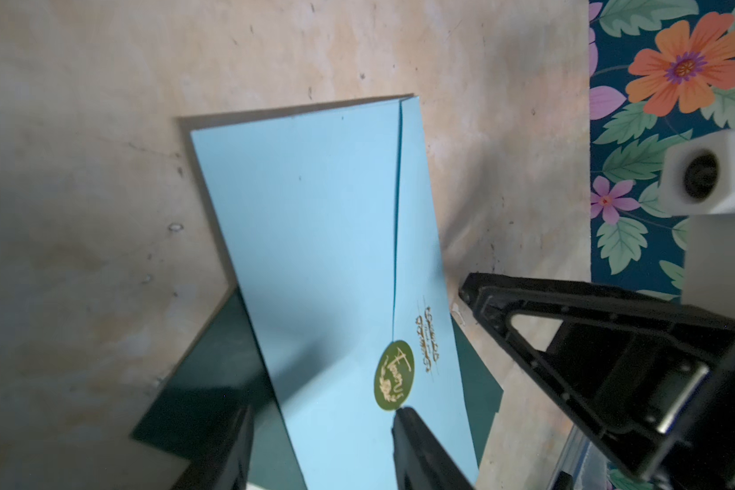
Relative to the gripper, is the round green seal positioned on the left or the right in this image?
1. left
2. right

2.

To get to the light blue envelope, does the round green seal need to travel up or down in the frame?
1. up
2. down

1.

